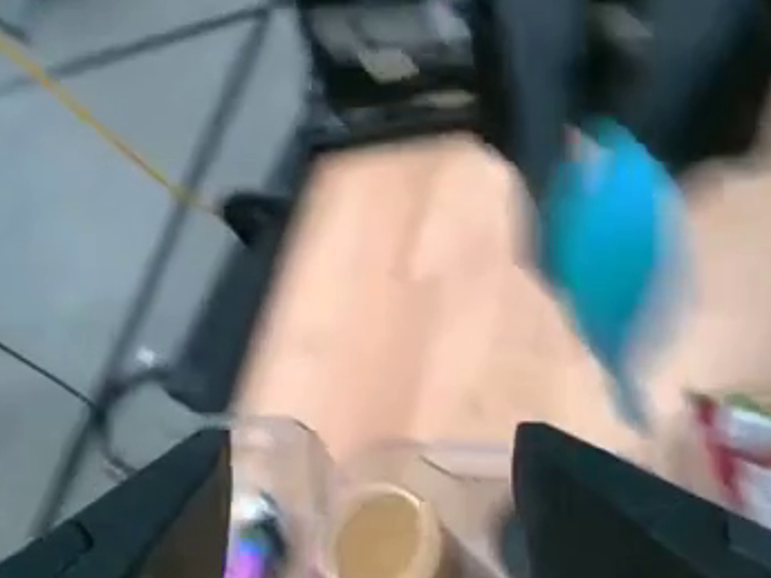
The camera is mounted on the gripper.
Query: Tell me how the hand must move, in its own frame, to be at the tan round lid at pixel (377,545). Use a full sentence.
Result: The TCP reaches the tan round lid at pixel (377,545) after a tool-frame translation of 1.0 in right, 6.5 in down and 7.6 in forward.
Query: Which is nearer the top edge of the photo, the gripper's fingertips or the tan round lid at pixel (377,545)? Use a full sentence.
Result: The gripper's fingertips are closer to the top edge than the tan round lid at pixel (377,545).
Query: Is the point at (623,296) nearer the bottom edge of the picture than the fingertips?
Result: No.
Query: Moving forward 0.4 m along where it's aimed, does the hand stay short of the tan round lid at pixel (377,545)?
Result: No
